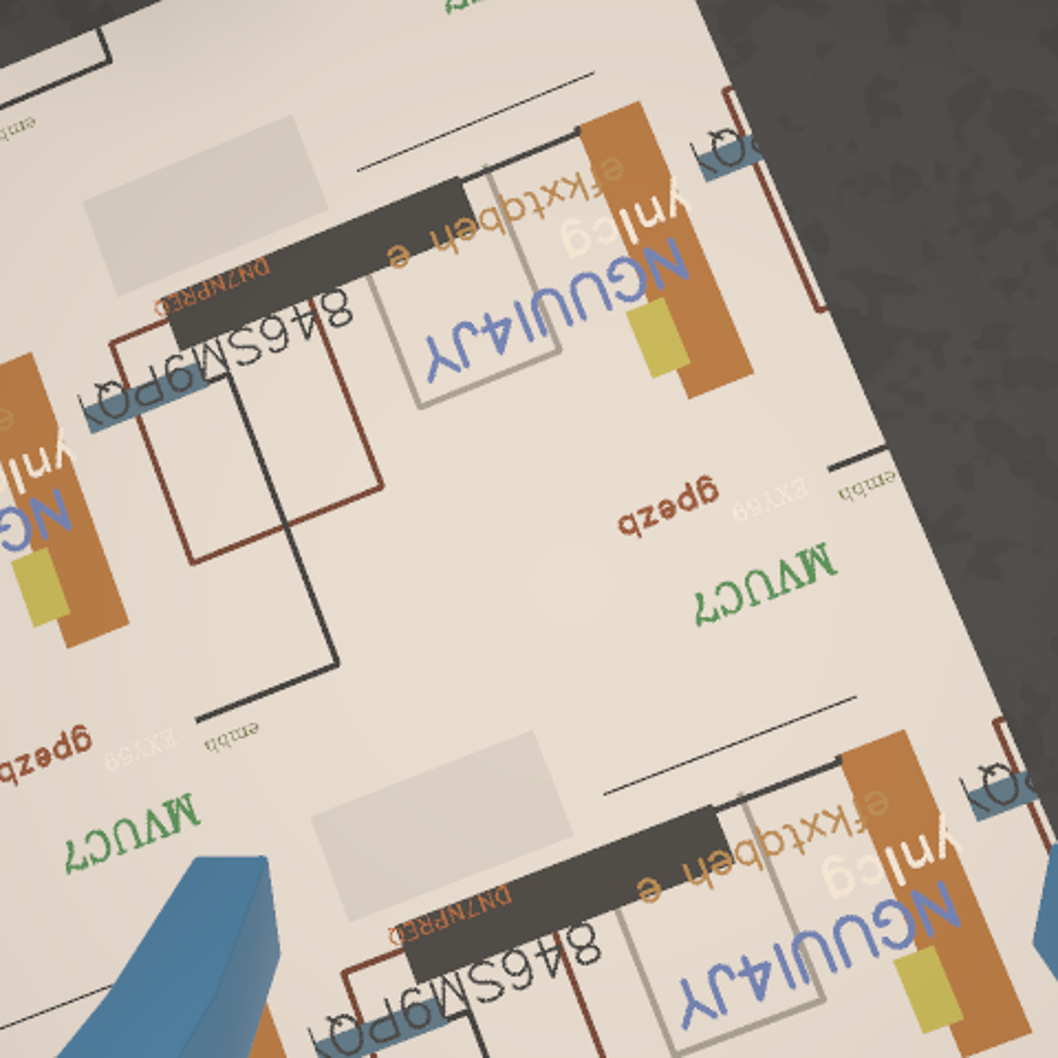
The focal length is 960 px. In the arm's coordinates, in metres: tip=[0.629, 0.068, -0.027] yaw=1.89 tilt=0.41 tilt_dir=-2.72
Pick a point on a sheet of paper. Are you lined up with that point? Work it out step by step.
Sheet of paper: at (355, 549)
Where the gripper would land: (623, 779)
Offset right in the image ≈ -0.048 m
Offset up in the image ≈ 0.042 m
Image right, in the arm's axes = (cos(yaw), sin(yaw)) = (cos(1.89), sin(1.89)) = (-0.314, 0.949)
Image up, in the arm's axes = (-sin(yaw), cos(yaw)) = (-0.949, -0.314)
Move = offset right * image right + offset up * image up = -0.048 * (-0.314, 0.949) + 0.042 * (-0.949, -0.314) = (-0.025, -0.059) m
Goal = tip + move = (0.629, 0.068) + (-0.025, -0.059) = (0.604, 0.009) m
Length of the move = sqrt((-0.025)^2 + (-0.059)^2) = 0.064 m
Lined up (within 0.02 m)? 0.064 >= 0.02, so no
